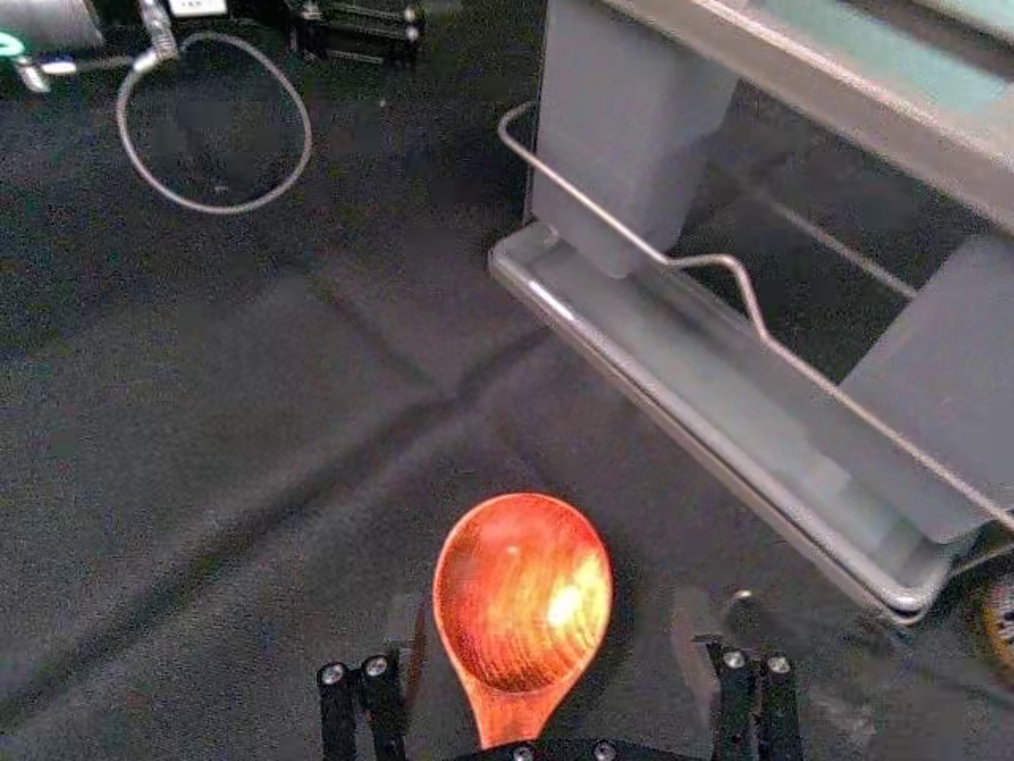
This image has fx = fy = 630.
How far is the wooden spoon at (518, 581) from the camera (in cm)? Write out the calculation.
True span: about 6.8 cm
Edges: (489, 501), (562, 698)
Span in pixels = sqrt((562 - 489)^2 + (698 - 501)^2) = 210 px
Depth = focal length * true span / span in pixels = 630 * 6.8 / 210 = 20.4 cm
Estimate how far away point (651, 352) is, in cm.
29.3
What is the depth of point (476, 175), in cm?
36.8
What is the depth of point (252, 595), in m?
0.23
